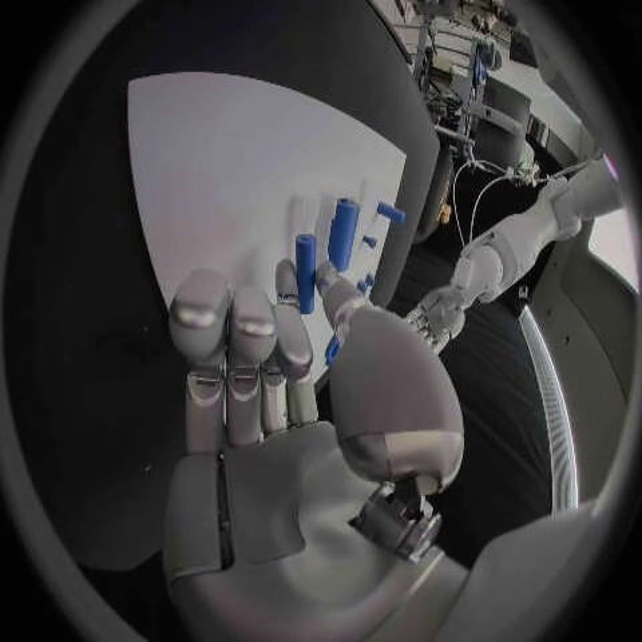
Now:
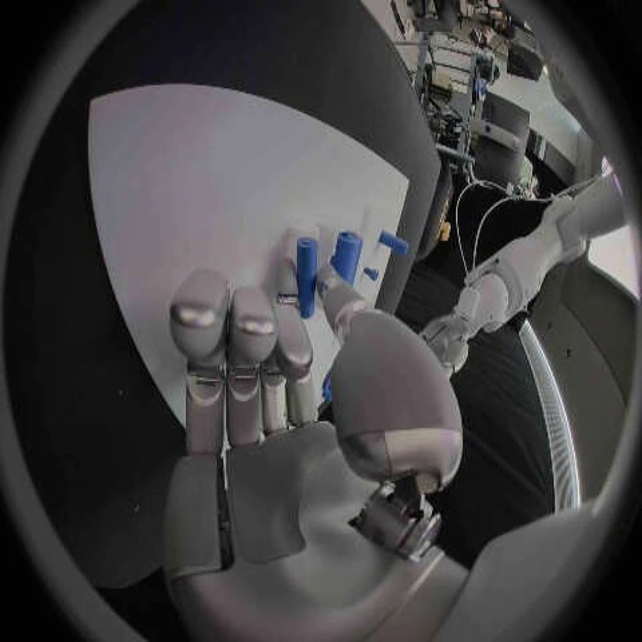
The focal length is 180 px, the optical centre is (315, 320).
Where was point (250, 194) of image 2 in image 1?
[266, 161]
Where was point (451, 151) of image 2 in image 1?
[451, 133]
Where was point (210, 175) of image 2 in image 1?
[234, 143]
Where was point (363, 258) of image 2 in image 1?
[361, 226]
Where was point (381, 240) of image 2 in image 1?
[380, 210]
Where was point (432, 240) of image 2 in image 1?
[432, 221]
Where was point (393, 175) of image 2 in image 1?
[391, 151]
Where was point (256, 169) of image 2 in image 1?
[270, 140]
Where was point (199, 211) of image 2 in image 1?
[225, 172]
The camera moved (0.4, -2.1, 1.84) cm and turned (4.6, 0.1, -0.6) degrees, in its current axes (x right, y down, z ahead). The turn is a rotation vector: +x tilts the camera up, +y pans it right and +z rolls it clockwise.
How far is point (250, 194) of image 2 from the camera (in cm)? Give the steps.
In image 1: (266, 161)
Lens distortion: too large to triangulate
Depth ≈ 9.0 cm
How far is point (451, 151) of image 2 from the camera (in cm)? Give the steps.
In image 1: (451, 133)
Lens distortion: too large to triangulate
Depth ≈ 70.9 cm
